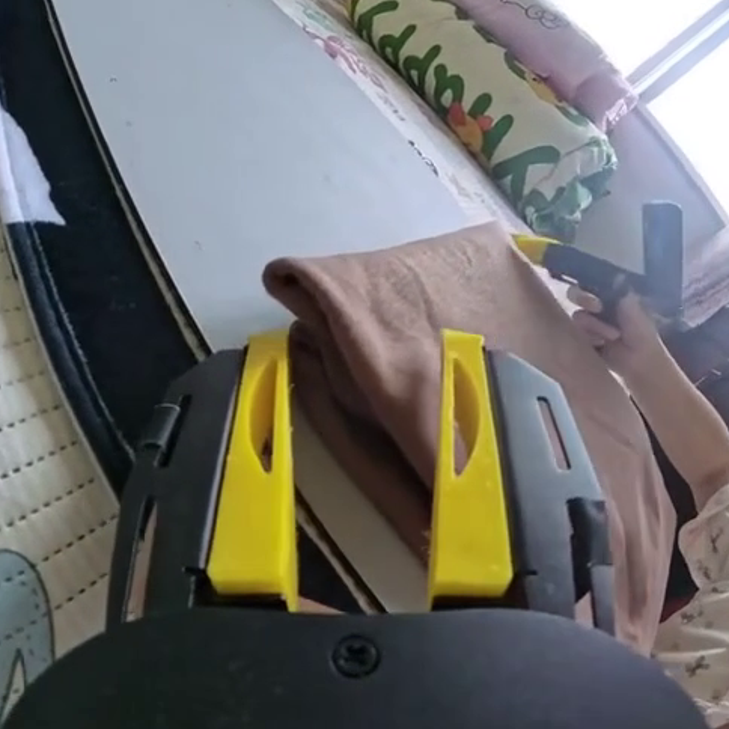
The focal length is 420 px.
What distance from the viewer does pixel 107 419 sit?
0.146m

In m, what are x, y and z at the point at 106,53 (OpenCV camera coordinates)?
(-0.201, -0.233, 0.231)

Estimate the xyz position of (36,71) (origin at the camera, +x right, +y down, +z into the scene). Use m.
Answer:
(-0.215, -0.183, 0.180)

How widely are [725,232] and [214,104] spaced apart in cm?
189.2

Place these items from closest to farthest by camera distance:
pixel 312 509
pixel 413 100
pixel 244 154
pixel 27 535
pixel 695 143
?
1. pixel 27 535
2. pixel 312 509
3. pixel 244 154
4. pixel 413 100
5. pixel 695 143

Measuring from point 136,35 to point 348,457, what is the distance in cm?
39.2

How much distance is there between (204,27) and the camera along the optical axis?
1.201 feet

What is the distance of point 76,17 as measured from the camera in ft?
0.731

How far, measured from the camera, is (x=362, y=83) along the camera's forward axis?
0.683m

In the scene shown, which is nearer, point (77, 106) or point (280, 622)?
point (280, 622)

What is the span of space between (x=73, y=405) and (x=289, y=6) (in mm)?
1014

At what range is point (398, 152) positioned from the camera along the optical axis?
1.766ft

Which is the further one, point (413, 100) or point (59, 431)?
point (413, 100)

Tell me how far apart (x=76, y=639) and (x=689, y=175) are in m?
2.074

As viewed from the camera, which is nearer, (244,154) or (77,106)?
(77,106)

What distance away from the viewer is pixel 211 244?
8.65 inches

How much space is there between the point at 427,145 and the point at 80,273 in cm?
73.6

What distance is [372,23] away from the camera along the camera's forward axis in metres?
1.143

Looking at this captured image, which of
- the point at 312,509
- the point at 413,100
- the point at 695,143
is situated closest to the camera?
the point at 312,509

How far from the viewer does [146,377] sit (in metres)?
0.165

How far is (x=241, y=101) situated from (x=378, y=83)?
623 mm

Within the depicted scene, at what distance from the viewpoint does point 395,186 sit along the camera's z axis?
0.455 metres

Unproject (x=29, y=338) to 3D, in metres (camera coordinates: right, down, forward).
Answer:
(-0.137, -0.008, 0.141)
